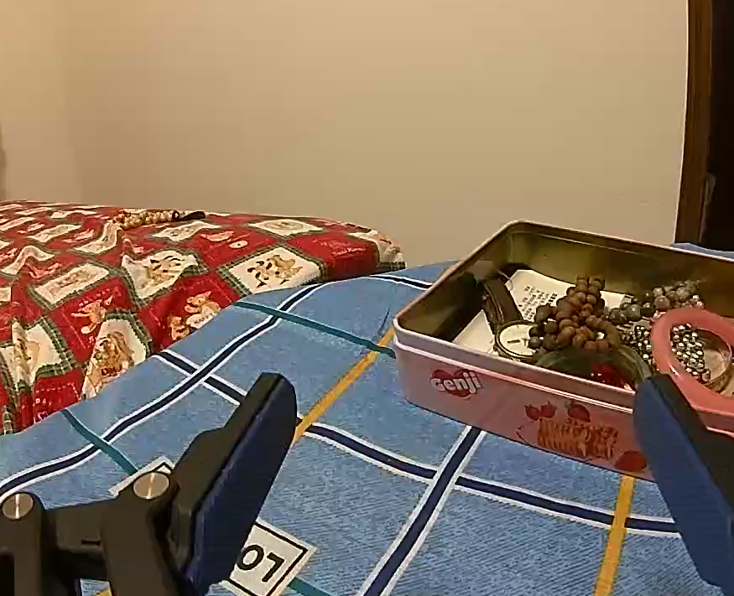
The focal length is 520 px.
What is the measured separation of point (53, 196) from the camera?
205.1 centimetres

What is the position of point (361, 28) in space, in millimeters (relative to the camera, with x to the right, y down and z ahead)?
(-40, -741, 1294)

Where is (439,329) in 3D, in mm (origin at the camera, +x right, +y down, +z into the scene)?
(43, 19, 304)

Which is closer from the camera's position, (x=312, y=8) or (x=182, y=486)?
(x=182, y=486)

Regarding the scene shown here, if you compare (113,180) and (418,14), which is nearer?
(418,14)

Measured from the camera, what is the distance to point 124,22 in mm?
1624

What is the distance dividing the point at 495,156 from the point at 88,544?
136.5cm

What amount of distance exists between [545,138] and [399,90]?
1.385 ft

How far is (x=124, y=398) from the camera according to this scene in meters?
0.275

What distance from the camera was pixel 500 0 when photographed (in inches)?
43.67

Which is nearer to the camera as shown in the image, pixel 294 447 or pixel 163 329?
pixel 294 447

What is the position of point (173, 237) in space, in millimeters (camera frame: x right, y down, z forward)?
(-227, -64, 569)

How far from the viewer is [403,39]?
1.261 meters

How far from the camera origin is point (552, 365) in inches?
10.34

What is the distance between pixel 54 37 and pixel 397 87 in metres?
1.696

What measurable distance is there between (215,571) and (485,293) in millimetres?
277

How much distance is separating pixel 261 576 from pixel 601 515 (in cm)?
14.2

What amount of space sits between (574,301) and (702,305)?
89mm

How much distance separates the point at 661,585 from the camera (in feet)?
0.490

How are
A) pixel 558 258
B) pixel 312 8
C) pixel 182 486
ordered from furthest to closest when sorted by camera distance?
1. pixel 312 8
2. pixel 558 258
3. pixel 182 486

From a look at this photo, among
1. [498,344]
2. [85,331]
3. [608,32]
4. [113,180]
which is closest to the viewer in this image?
[498,344]

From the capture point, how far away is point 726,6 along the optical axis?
6.153ft

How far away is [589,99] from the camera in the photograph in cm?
113.2
